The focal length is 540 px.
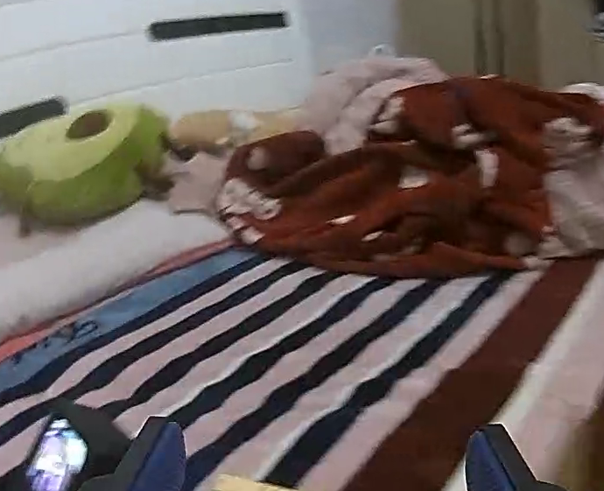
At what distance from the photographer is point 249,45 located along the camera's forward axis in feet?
5.040

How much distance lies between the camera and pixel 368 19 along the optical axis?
7.039 feet

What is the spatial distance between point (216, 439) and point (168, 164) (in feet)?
1.908

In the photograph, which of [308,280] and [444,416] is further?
[308,280]

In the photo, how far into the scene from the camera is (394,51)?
2.272 meters

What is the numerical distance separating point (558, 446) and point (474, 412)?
88 mm

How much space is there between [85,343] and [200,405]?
22.3 cm

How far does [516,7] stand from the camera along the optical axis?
6.227ft

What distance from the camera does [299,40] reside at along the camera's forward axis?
1699 millimetres

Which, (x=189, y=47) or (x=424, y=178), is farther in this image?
(x=189, y=47)

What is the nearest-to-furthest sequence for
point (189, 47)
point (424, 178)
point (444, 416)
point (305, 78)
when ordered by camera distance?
point (444, 416), point (424, 178), point (189, 47), point (305, 78)

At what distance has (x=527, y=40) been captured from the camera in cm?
192.8

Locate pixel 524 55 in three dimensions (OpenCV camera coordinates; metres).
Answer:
(0.885, -0.783, 1.953)

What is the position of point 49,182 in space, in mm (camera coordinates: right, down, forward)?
(-424, -112, 835)

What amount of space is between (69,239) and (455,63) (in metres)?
1.871

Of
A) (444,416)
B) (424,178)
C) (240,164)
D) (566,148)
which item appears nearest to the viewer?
(444,416)

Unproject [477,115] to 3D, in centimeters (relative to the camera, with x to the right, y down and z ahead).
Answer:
(27.1, -20.7, 79.6)

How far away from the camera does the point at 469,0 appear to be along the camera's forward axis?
79.16 inches

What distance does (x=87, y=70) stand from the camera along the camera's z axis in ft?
3.790

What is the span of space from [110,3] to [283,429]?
3.734ft

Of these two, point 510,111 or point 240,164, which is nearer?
point 510,111

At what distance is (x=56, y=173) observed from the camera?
2.749 feet

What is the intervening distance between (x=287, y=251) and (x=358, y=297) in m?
0.174
